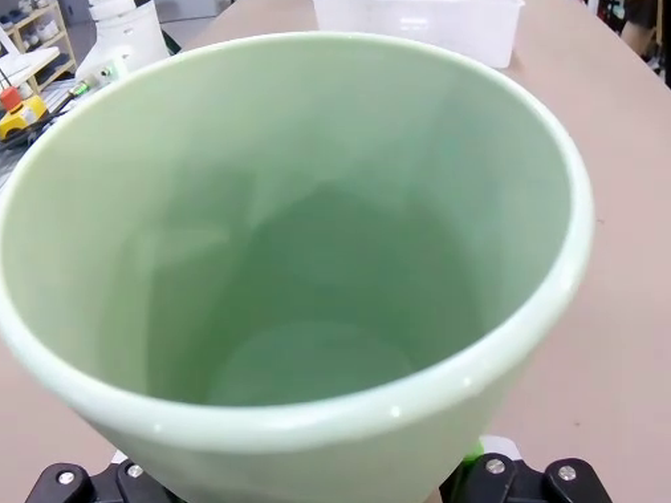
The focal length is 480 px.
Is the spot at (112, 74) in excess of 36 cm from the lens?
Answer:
Yes.
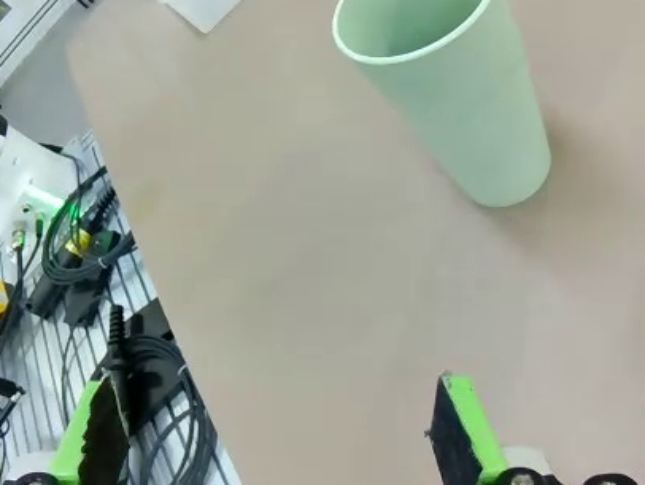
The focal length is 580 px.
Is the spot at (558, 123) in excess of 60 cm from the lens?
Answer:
No.
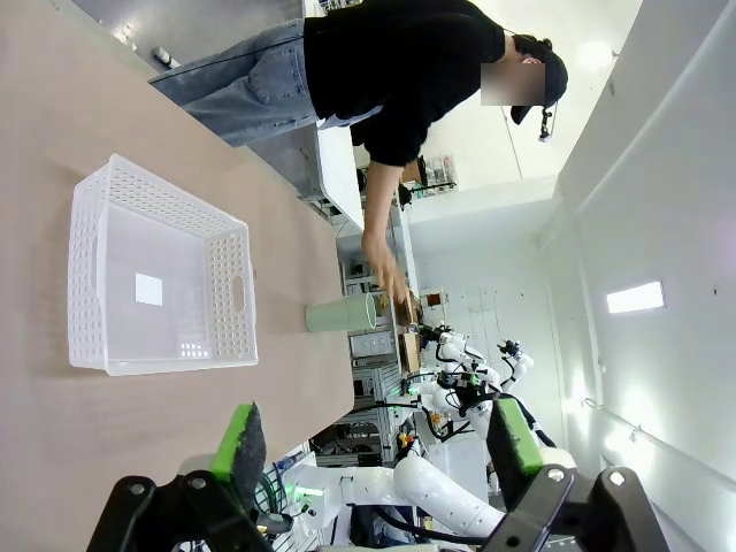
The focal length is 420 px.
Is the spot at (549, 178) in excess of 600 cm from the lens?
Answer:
No.
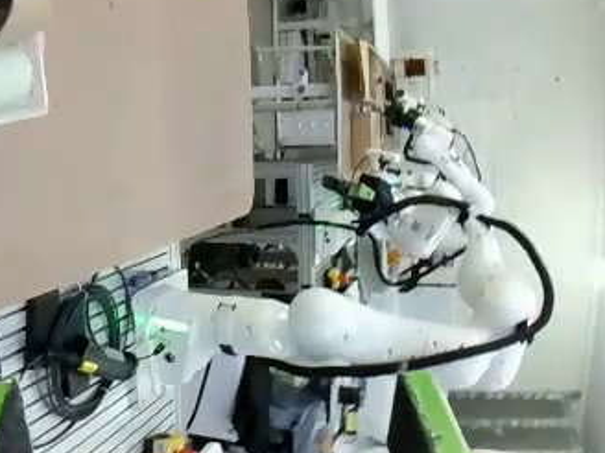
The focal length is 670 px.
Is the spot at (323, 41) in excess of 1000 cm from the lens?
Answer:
No.
